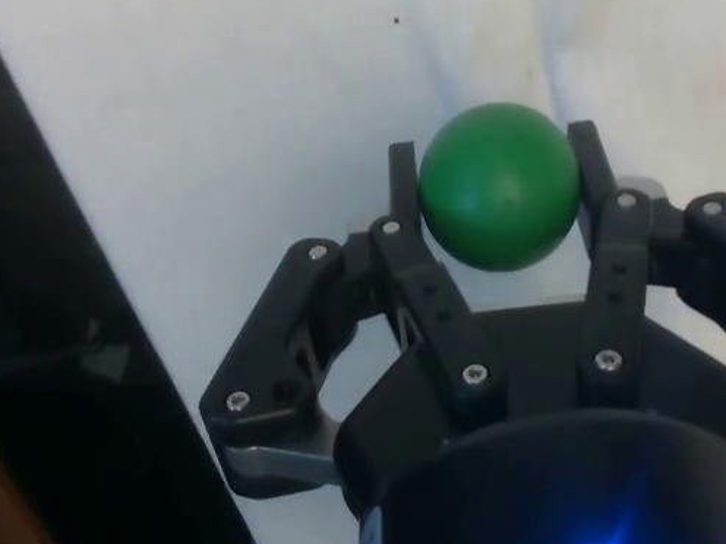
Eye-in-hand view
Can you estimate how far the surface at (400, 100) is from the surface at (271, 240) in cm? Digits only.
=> 9.7
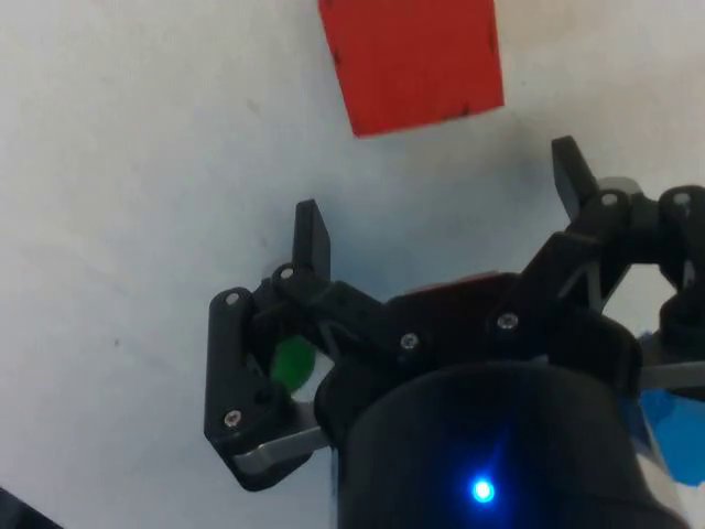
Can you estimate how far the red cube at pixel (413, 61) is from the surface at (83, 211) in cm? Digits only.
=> 18.0
